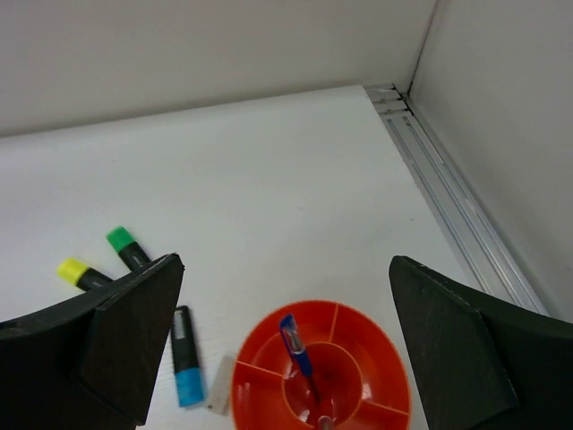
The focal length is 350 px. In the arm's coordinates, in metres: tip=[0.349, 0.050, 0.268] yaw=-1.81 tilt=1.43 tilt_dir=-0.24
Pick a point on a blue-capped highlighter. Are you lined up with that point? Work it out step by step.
Blue-capped highlighter: at (185, 358)
Going straight down, the gripper lands at: (283, 338)
Error right in the picture ≈ -0.103 m
Error up in the picture ≈ 0.010 m (as if seen from straight overhead; perspective puts the point's pixel below the landing spot)
Picture right, in the arm's axes = (cos(yaw), sin(yaw)) = (cos(-1.81), sin(-1.81)) = (-0.237, -0.972)
Picture up, in the arm's axes = (-sin(yaw), cos(yaw)) = (0.972, -0.237)
Move = error right * picture right + error up * picture up = -0.103 * (-0.237, -0.972) + 0.010 * (0.972, -0.237) = (0.034, 0.098) m
Goal = tip + move = (0.349, 0.050) + (0.034, 0.098) = (0.383, 0.148) m
Distance to move = sqrt(0.034^2 + 0.098^2) = 0.104 m
Lined up (within 0.02 m)? 0.104 >= 0.02, so no
